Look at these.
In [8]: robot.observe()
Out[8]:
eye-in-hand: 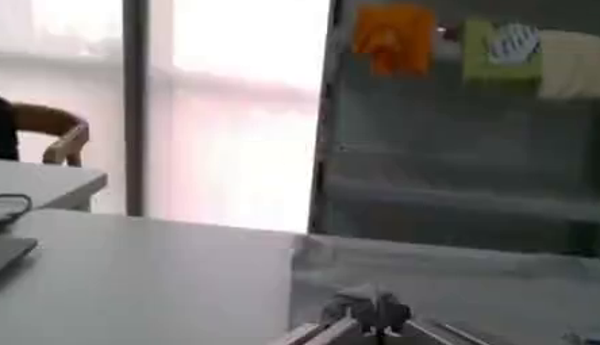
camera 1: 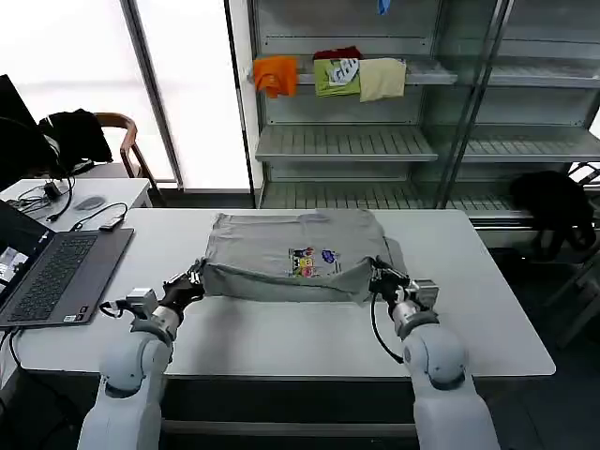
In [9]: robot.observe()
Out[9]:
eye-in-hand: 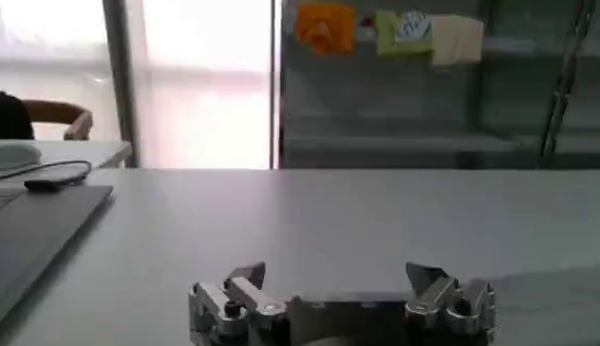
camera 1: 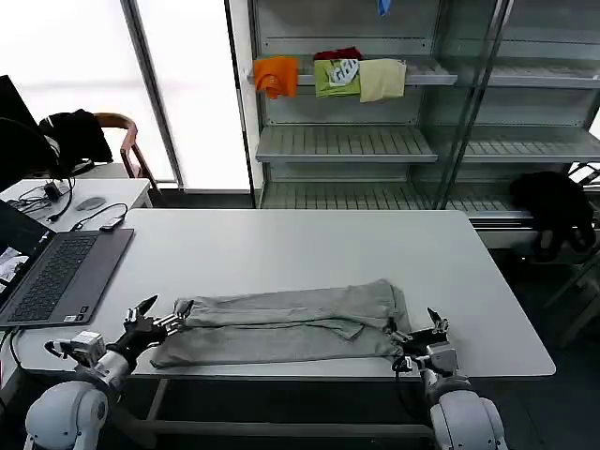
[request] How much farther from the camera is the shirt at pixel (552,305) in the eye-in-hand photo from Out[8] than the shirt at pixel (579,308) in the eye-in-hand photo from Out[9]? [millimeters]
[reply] 135 millimeters
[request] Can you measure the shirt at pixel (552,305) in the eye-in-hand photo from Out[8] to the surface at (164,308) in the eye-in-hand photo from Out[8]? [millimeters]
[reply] 384 millimeters
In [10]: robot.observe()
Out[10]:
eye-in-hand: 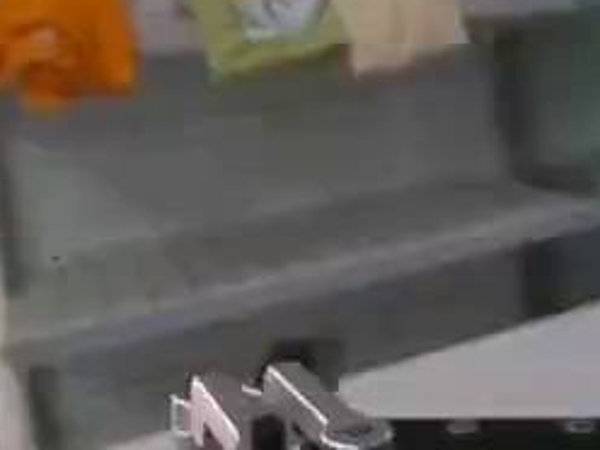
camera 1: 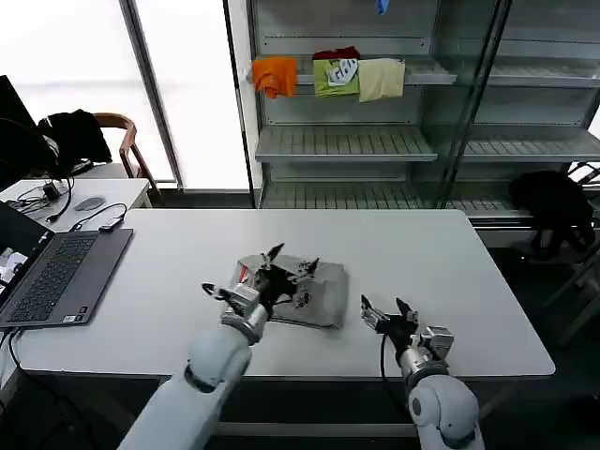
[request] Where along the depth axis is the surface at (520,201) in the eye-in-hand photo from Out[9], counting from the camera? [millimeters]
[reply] 552 millimeters
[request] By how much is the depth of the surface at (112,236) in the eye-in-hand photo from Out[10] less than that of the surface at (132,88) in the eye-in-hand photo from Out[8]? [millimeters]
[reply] 264 millimeters
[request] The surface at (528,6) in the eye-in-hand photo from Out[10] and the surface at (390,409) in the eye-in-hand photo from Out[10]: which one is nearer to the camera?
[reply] the surface at (390,409) in the eye-in-hand photo from Out[10]
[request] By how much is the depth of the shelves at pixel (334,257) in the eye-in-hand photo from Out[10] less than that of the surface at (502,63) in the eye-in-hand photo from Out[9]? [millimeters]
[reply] 314 millimeters
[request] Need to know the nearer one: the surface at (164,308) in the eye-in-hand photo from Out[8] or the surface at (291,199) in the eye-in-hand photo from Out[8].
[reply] the surface at (164,308) in the eye-in-hand photo from Out[8]
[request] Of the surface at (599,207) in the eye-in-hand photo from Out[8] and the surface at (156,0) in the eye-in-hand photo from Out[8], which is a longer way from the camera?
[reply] the surface at (156,0) in the eye-in-hand photo from Out[8]
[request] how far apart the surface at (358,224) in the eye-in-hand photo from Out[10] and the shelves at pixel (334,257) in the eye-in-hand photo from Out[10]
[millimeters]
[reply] 179 millimeters
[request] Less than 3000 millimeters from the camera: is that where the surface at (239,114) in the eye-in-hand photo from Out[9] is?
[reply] yep
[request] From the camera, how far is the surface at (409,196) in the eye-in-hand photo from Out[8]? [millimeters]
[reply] 1102 millimeters
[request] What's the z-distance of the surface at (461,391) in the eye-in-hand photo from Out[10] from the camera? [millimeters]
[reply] 551 millimeters
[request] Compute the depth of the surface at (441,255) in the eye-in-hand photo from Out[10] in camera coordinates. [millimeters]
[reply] 1188 millimeters
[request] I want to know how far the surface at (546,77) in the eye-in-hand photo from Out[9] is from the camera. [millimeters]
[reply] 1546 millimeters
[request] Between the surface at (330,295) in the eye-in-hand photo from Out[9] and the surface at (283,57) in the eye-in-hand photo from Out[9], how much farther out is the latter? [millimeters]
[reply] 725 millimeters
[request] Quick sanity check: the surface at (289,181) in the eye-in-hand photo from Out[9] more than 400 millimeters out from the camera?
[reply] yep
